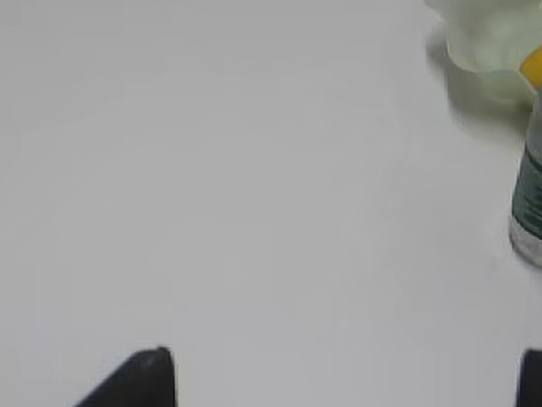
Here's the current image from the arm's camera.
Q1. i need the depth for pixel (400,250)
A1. Roughly 45.3 cm.

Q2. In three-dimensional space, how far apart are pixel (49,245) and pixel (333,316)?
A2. Estimated: 17.8 cm.

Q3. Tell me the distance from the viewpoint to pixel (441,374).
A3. Looks like 39.5 cm.

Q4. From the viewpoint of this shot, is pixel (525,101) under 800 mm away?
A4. yep

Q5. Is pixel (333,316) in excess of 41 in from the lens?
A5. nope

